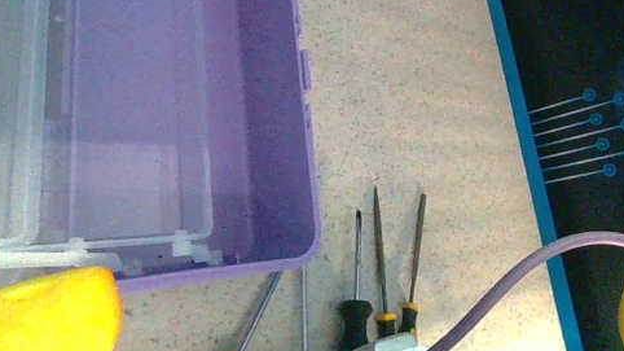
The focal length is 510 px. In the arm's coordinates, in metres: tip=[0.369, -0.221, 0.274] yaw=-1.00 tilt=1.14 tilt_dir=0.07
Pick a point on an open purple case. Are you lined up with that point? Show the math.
Open purple case: at (258, 61)
Where the gripper would land if lowered straight down: (6, 329)
Offset right in the picture ≈ 0.113 m
Offset up in the picture ≈ 0.197 m
Picture right, in the arm's axes = (cos(yaw), sin(yaw)) = (cos(-1.00), sin(-1.00)) = (0.540, -0.841)
Picture up, in the arm's axes = (-sin(yaw), cos(yaw)) = (0.841, 0.540)
Move = offset right × picture right + offset up × picture up = 0.113 × (0.540, -0.841) + 0.197 × (0.841, 0.540) = (0.227, 0.011) m
Goal = tip + move = (0.369, -0.221) + (0.227, 0.011) = (0.596, -0.210) m
Length of the move = √(0.227² + 0.011²) = 0.227 m
Lined up (within 0.02 m)? 0.227 ≥ 0.02, so no
